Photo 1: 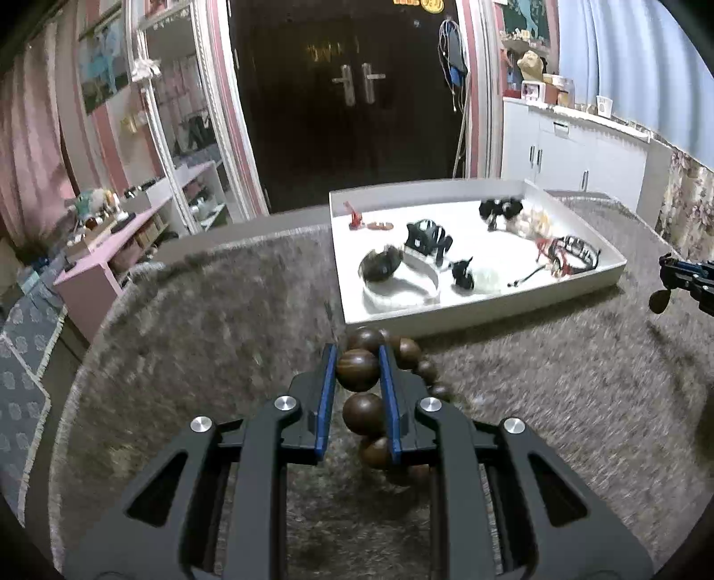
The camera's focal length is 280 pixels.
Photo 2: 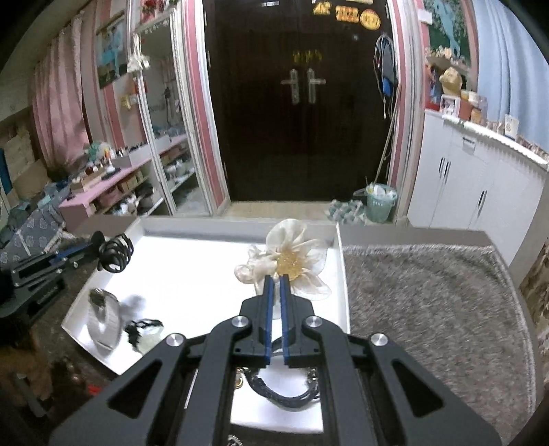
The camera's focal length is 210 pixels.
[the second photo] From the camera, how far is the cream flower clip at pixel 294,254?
15 centimetres
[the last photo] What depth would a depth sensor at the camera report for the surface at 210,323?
20 centimetres
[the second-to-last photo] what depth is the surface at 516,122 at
118 centimetres
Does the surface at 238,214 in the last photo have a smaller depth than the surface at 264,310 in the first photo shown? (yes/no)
no
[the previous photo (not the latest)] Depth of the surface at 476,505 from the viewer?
4 centimetres
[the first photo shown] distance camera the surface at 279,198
180 centimetres
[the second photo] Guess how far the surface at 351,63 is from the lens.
114 centimetres
